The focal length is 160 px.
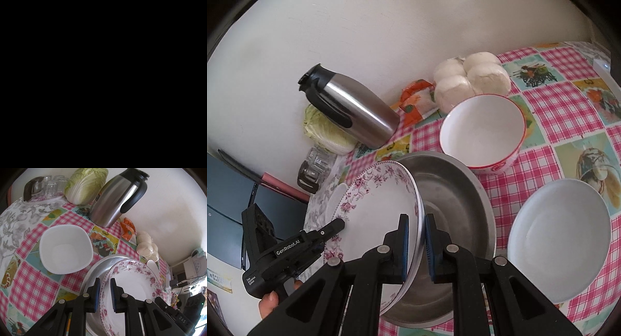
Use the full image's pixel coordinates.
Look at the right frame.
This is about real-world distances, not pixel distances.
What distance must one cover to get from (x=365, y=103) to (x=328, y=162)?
0.328 metres

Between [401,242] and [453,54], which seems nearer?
[401,242]

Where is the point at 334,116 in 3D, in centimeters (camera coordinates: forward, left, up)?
(26.8, 15.6, 12.0)

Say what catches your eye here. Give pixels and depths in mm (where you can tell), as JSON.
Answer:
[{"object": "thermos", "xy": [352, 106], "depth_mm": 311}, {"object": "steel basin", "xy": [455, 186], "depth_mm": 182}, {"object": "white dish", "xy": [562, 240]}, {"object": "red-rimmed bowl", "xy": [482, 132], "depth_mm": 221}]

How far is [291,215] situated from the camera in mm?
1143

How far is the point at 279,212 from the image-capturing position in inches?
40.42

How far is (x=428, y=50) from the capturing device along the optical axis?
33.2 cm

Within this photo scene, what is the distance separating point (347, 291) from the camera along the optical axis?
0.061m

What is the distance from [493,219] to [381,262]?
0.103 metres

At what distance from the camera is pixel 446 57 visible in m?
0.344

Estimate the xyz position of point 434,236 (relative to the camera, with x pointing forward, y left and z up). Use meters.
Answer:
(0.090, -0.013, -0.035)

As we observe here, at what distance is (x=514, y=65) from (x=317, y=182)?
0.783m

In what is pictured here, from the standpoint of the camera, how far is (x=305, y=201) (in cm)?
138.0

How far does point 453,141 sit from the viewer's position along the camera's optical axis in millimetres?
217

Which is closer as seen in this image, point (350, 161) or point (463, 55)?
point (463, 55)

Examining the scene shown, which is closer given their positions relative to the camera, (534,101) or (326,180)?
(534,101)

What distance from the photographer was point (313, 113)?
1.173 feet

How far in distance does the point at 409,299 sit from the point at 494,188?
184 mm
